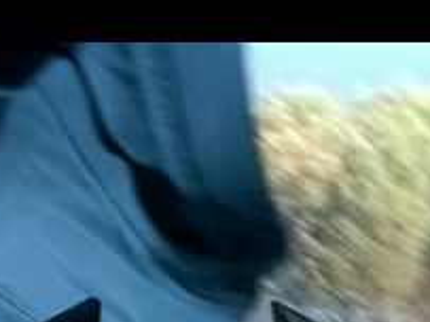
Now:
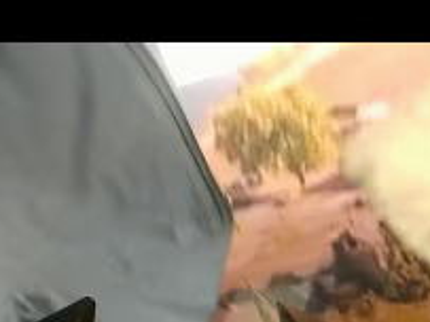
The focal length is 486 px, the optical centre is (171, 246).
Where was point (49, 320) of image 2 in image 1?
on the gripper
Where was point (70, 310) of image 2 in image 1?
on the gripper
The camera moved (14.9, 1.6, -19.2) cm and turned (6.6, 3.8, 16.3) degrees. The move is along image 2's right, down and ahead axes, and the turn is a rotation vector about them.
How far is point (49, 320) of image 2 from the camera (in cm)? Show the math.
Same point in image 1: it moves with the camera, so can't triangulate
Estimated depth ≈ 14.2 cm
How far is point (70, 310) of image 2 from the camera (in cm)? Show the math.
Same point in image 1: it moves with the camera, so can't triangulate
Estimated depth ≈ 15.1 cm
